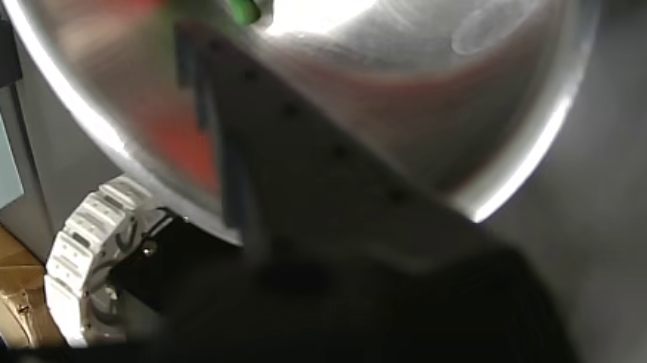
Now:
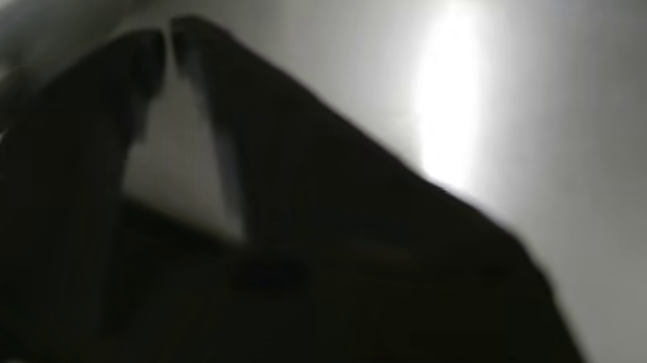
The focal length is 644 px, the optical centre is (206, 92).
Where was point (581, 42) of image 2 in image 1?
out of view
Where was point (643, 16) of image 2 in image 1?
out of view
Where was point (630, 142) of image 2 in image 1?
out of view
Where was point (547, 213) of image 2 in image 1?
out of view
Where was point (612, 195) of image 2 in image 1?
out of view
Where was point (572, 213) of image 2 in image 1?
out of view
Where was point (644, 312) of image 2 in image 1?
out of view
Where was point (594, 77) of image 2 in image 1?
out of view
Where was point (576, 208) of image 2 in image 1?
out of view
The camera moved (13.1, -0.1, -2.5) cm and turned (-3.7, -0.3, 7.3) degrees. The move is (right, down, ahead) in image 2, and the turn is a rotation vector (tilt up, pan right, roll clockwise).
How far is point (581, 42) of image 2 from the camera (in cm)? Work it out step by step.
Match in image 1: out of view, so can't triangulate
Estimated depth ≈ 14.2 cm
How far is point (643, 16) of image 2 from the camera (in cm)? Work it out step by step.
Match in image 1: out of view, so can't triangulate
Estimated depth ≈ 12.5 cm
